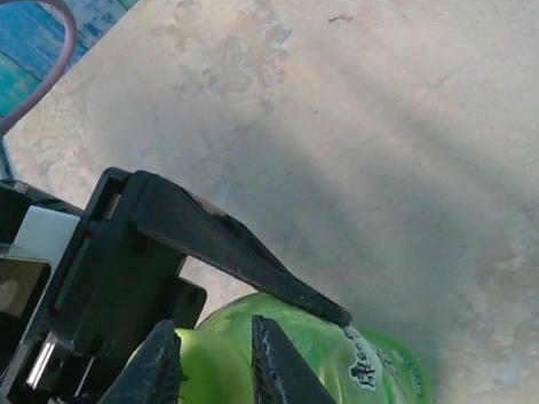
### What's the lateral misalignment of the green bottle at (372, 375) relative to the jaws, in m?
Right 0.048 m

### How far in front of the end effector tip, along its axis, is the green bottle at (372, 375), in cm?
Approximately 2.7 cm

